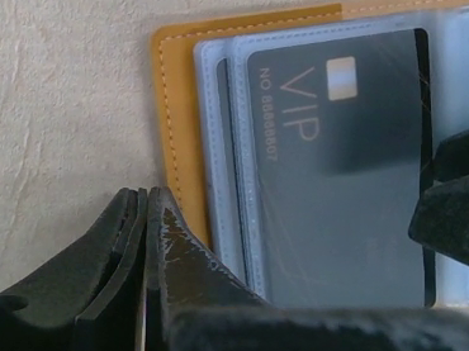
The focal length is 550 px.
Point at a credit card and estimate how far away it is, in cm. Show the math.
Pixel: (330, 81)
Edge pixels: (237, 167), (430, 160)
Size in pixels = √((430 − 237)² + (167 − 160)²) = 193 px
True size ≈ 5.6 cm
Distance = focal length × true size / size in pixels = 550 × 5.6 / 193 = 16.0 cm
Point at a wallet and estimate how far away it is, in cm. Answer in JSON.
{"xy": [422, 62], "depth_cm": 15.1}
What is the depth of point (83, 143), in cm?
14.9
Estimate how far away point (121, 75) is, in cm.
14.8
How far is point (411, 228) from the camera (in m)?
0.127
